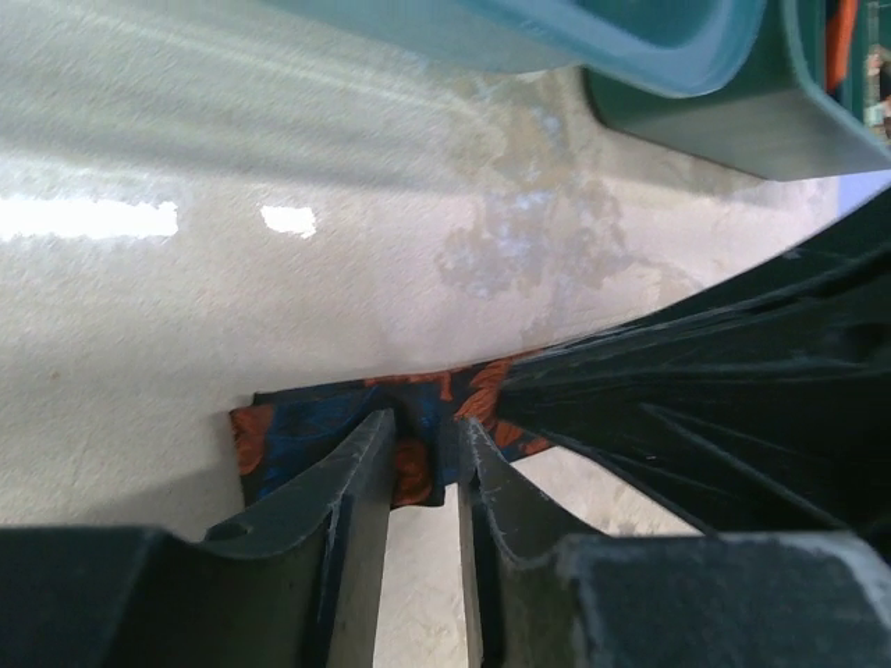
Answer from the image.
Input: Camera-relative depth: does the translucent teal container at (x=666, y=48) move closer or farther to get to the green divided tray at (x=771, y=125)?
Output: farther
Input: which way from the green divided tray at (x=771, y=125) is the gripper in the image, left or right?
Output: left
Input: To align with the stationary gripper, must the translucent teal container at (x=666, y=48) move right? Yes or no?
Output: no
